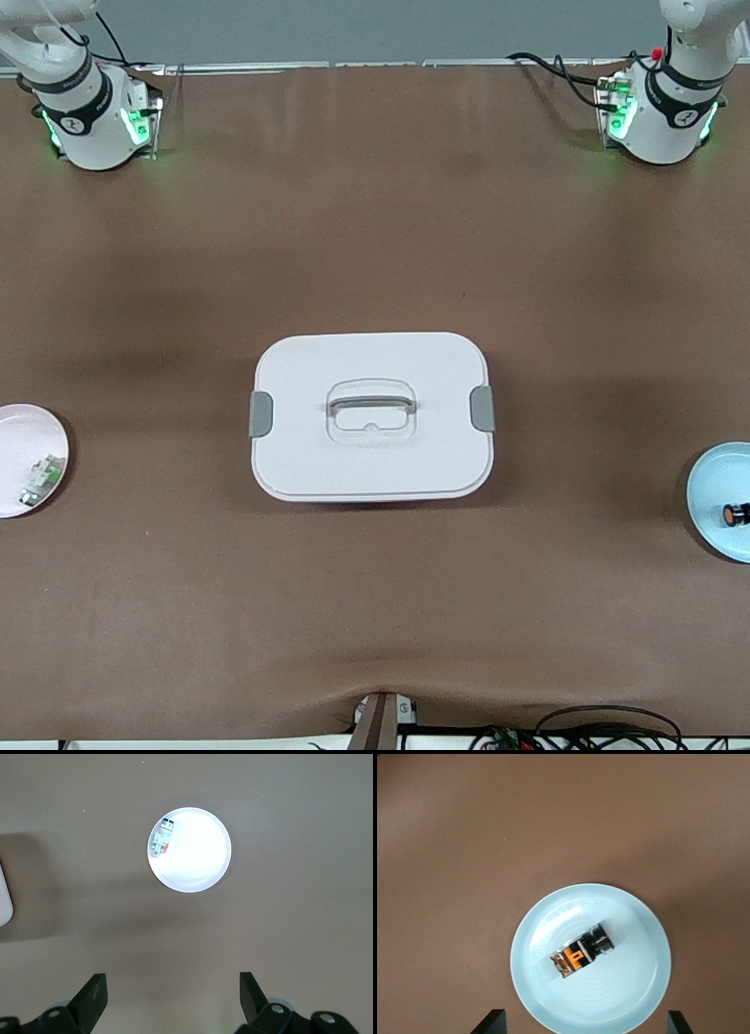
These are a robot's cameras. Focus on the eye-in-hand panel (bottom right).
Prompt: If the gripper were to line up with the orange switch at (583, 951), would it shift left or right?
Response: With respect to the fingers, the orange switch at (583, 951) is located on the left.

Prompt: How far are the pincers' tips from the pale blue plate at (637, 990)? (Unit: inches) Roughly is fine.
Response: The pale blue plate at (637, 990) lies roughly 7in from the fingertips.

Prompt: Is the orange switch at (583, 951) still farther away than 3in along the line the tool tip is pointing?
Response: Yes.

